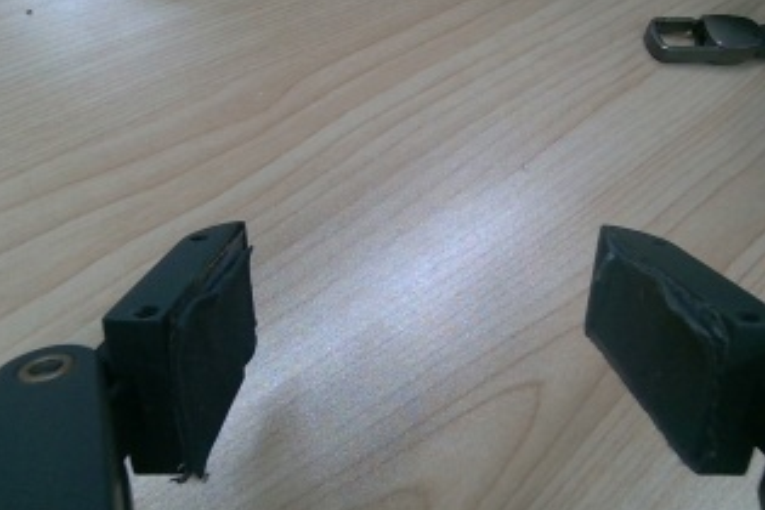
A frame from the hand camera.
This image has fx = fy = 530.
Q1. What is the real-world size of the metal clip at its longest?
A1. Around 4.3 centimetres

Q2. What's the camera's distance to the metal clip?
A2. Around 20.1 centimetres

